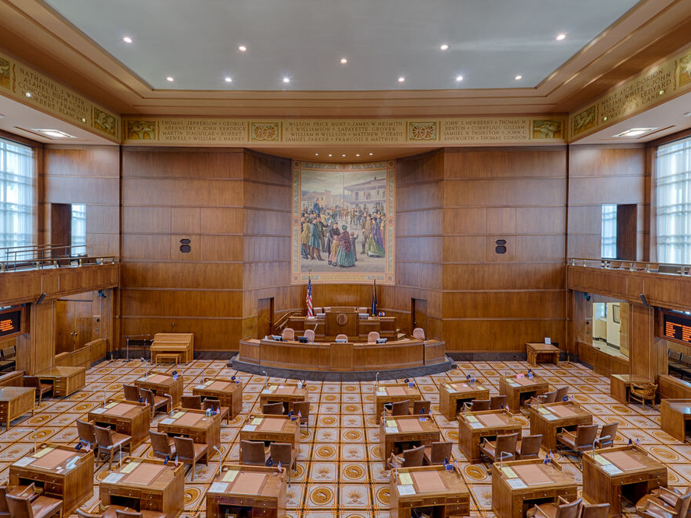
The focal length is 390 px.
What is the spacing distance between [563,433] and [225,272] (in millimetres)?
10338

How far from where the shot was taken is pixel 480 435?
22.1 feet

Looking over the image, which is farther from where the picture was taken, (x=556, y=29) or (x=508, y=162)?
(x=508, y=162)

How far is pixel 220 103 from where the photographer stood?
11731 mm

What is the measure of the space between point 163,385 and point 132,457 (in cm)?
329

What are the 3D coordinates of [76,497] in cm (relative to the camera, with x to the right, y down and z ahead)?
(-370, 328, 538)

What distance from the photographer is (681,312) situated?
909 cm

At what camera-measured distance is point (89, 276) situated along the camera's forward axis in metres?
11.6

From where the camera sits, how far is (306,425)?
793 cm

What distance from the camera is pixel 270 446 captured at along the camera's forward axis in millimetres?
6162

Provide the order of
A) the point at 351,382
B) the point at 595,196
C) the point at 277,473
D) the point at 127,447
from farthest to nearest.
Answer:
the point at 595,196, the point at 351,382, the point at 127,447, the point at 277,473

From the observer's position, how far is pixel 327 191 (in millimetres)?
15502

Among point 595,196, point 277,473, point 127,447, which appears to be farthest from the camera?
point 595,196

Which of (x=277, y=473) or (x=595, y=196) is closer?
(x=277, y=473)

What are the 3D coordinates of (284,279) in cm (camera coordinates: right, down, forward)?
(-236, 77, 1506)

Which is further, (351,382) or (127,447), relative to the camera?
(351,382)

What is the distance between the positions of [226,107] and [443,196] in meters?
7.42

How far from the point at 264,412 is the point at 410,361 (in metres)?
5.39

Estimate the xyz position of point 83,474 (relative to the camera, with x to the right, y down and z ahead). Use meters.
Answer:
(-3.70, 3.05, 5.53)

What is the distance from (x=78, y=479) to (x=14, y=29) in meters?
8.36

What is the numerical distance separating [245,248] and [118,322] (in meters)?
4.89

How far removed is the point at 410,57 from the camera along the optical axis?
29.7 ft

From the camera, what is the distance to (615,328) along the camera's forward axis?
47.8ft
